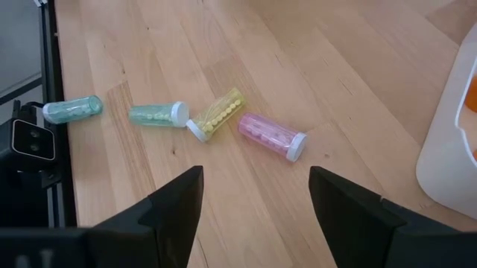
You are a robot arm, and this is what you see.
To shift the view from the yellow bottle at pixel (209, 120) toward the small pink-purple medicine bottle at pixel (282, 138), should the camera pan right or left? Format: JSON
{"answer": "right"}

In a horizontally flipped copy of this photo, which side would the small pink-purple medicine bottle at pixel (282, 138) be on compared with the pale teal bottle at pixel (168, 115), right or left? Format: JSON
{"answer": "left"}

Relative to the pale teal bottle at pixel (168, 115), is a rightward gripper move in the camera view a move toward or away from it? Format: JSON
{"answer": "away from"}

